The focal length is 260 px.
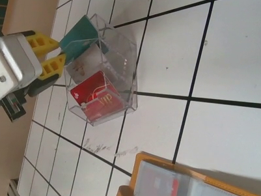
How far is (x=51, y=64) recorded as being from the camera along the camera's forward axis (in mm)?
308

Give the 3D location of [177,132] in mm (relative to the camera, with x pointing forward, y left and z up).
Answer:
(265, -47, -36)

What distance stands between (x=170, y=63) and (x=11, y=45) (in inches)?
6.55

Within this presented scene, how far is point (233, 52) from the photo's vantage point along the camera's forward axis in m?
0.24

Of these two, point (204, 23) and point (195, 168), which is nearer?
point (195, 168)

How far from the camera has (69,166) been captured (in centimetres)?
43.4

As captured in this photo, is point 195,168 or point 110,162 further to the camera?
point 110,162

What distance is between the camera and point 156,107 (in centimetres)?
29.7

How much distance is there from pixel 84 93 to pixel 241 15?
0.21 metres

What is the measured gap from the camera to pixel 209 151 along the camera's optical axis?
232 millimetres

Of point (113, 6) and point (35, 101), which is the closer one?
point (113, 6)

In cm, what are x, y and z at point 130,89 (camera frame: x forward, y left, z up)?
(34.4, 0.0, 1.1)

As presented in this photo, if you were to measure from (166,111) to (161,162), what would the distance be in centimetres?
5.6

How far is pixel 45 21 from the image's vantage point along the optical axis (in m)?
0.72

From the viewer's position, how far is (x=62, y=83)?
542 millimetres

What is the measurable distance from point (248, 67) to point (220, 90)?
29 millimetres

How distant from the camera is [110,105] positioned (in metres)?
0.34

